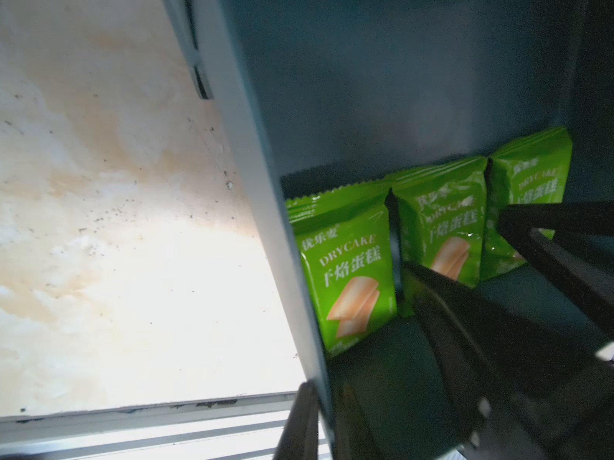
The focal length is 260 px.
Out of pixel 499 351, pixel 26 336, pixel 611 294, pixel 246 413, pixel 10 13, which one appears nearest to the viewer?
pixel 499 351

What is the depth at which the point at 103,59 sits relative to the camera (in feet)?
0.449

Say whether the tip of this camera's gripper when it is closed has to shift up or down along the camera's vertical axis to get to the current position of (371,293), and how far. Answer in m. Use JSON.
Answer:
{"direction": "up", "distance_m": 0.027}

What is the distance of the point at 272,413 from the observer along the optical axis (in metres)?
0.223

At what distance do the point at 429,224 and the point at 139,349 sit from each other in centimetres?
19.6

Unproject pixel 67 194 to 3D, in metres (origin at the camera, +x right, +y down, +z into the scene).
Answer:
(-0.129, -0.018, 0.145)

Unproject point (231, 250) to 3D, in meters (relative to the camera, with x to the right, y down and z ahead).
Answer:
(-0.051, 0.014, 0.179)

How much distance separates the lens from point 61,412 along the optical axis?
17.0cm

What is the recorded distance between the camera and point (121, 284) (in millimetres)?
163

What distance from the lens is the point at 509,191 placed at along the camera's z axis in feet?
0.433

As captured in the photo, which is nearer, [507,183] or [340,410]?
[340,410]

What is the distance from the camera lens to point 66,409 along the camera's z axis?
0.561ft

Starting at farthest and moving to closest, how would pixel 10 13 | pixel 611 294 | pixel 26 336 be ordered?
pixel 26 336, pixel 10 13, pixel 611 294

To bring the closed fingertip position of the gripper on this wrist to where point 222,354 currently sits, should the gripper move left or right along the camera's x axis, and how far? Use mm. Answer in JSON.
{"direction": "left", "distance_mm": 68}

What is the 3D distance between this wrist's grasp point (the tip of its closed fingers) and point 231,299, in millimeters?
111

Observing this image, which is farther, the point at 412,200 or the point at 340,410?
the point at 412,200

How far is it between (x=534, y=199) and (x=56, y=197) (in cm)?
26.1

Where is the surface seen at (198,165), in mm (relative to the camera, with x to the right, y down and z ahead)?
(-65, -36, 161)

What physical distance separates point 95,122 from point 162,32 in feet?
0.183

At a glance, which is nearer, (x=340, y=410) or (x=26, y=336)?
(x=340, y=410)

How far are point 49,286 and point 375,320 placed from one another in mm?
184

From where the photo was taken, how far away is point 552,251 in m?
0.105

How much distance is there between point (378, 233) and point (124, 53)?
0.502 feet

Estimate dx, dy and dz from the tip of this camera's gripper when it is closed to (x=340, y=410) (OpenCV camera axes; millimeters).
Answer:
(6, -4, -18)

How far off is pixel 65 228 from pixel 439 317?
0.192 m

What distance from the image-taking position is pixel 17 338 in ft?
0.504

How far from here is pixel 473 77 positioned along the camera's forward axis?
5.13 inches
